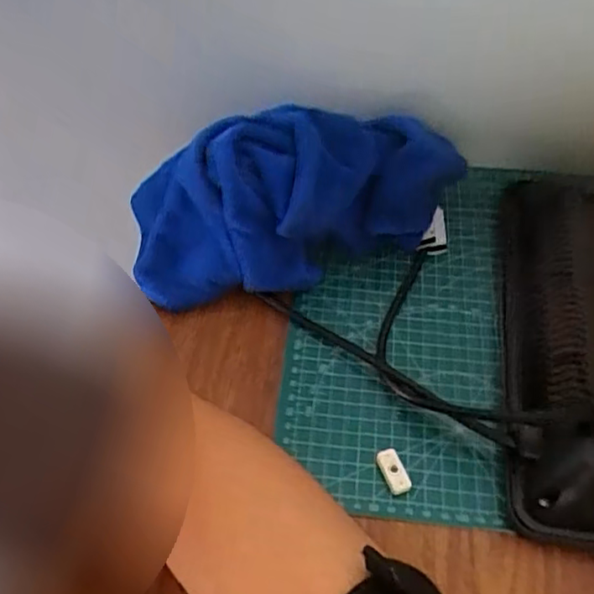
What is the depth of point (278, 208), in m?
0.40
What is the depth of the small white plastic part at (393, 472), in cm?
37.1
